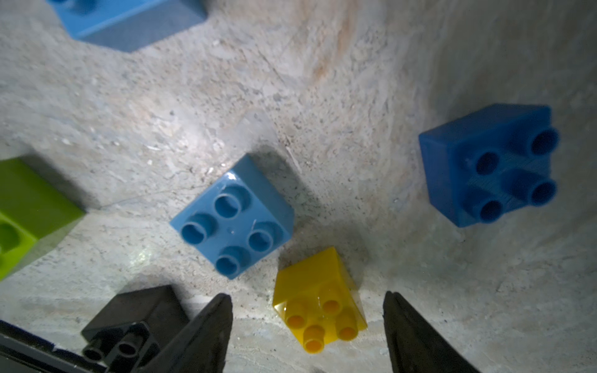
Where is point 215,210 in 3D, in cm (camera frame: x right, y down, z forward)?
(-2.9, 0.8, 6.9)

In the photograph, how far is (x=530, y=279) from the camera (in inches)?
4.63

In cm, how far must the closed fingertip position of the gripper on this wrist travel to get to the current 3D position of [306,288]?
1.3

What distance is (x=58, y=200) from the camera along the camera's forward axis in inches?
3.35

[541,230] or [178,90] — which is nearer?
[178,90]

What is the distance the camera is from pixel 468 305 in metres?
0.123

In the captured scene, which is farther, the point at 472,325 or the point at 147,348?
the point at 472,325

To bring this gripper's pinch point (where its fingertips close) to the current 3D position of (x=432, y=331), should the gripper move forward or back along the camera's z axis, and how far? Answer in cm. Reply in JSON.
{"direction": "back", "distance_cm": 2.2}

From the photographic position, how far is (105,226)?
9.4 centimetres

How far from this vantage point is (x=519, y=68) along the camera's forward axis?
7.7 cm

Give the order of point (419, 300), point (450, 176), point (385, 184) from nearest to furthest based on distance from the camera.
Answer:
point (450, 176) < point (385, 184) < point (419, 300)

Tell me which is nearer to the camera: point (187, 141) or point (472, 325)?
point (187, 141)

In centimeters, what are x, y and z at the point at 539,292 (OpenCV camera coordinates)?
(13.7, 5.9, 12.2)

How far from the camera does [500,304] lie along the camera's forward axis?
12.4cm

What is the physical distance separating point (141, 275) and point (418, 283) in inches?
5.70

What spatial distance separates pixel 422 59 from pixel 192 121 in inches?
3.40

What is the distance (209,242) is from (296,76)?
0.064 meters

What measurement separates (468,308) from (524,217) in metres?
0.059

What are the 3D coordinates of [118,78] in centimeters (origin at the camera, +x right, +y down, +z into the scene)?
(-6.5, -3.4, 7.3)

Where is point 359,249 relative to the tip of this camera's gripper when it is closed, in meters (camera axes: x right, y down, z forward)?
(0.027, -0.020, 0.009)

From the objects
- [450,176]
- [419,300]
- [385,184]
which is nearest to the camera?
[450,176]

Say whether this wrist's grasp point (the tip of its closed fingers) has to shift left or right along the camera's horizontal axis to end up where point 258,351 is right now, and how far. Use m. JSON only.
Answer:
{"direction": "left", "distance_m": 0.029}

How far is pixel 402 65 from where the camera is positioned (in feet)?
0.247

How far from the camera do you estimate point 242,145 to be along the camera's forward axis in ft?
0.273

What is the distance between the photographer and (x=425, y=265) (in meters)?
0.110

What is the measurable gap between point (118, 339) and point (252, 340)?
0.214 feet

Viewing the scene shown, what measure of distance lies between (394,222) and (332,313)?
47mm
